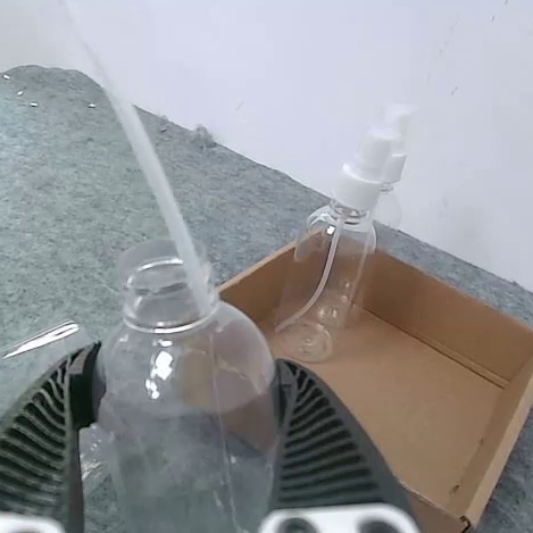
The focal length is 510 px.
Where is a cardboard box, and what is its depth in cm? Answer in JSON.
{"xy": [438, 373], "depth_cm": 32.9}
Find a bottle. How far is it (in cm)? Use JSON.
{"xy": [188, 416], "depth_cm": 10.9}
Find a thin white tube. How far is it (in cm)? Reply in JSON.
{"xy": [127, 115], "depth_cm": 59.7}
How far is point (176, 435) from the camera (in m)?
0.111
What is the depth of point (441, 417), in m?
0.302
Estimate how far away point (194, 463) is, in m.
0.113
